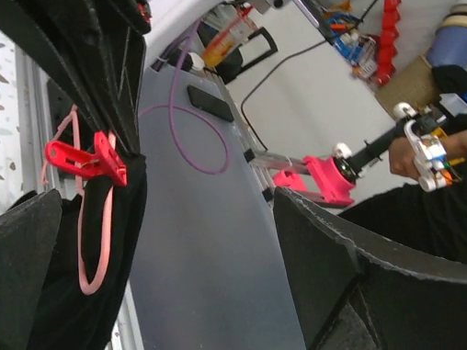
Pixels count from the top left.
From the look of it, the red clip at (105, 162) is 18.0 cm from the camera.
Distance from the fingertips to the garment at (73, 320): 10.6 cm.
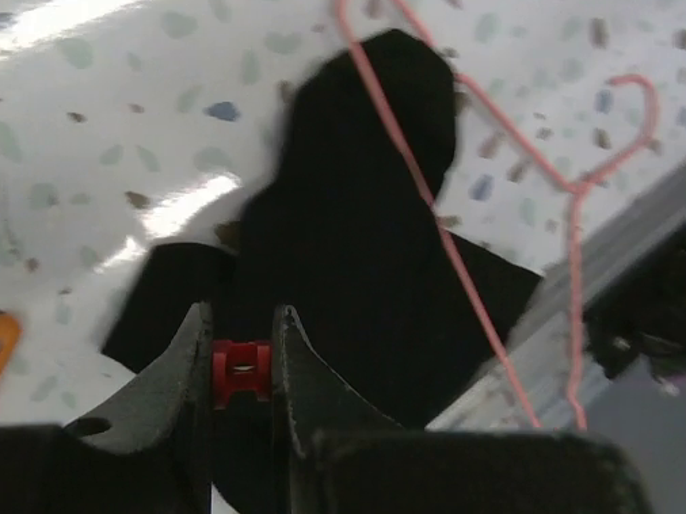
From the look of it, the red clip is 13.1 cm from the camera.
